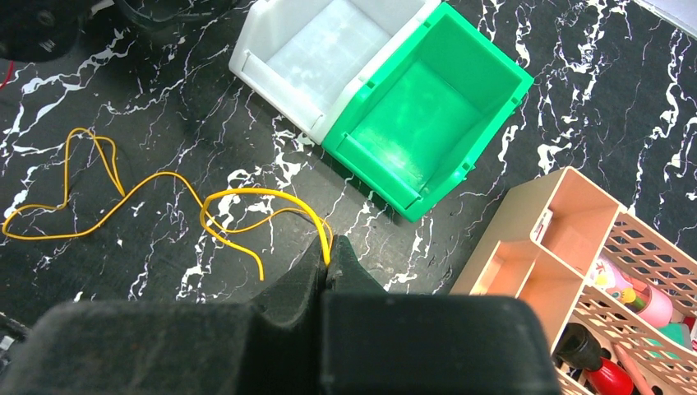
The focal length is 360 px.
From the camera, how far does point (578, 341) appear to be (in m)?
0.346

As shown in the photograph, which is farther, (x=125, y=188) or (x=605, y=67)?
(x=605, y=67)

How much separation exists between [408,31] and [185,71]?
23.3cm

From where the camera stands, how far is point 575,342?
1.139 ft

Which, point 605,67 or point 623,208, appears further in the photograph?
point 605,67

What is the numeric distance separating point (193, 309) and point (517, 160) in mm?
444

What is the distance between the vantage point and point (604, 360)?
0.358 metres

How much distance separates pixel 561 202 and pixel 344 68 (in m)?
0.276

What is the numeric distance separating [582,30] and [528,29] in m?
0.082

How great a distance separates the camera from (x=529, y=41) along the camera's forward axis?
45.6 cm

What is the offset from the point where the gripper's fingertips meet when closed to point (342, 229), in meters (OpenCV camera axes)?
(0.001, 0.011, 0.220)

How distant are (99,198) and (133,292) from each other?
96mm

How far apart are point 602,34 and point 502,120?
28.8 cm

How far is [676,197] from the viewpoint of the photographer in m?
0.447

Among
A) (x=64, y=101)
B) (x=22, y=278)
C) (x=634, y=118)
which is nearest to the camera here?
(x=22, y=278)

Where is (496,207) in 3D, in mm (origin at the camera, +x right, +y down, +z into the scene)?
(167, 7, 403)

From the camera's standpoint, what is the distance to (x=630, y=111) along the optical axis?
46.1cm

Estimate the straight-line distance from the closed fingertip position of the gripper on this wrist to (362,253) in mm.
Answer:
222

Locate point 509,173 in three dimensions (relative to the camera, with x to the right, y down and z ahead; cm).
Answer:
(18.7, -3.3, 41.4)

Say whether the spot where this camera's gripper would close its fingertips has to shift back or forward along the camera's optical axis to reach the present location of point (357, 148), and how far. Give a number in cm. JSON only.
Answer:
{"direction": "forward", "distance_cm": 19.1}

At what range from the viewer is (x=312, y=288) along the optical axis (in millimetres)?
89

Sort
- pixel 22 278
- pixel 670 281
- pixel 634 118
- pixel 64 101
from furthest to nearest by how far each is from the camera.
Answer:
pixel 634 118 > pixel 670 281 > pixel 64 101 > pixel 22 278

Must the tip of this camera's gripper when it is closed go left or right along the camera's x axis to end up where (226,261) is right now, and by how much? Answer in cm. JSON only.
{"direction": "left", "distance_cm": 11.1}

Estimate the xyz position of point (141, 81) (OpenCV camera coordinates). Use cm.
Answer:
(-21.3, -12.3, 36.3)

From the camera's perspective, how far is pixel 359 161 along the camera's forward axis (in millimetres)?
345

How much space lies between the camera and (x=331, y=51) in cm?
40.4

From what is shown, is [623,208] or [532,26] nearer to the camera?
[623,208]
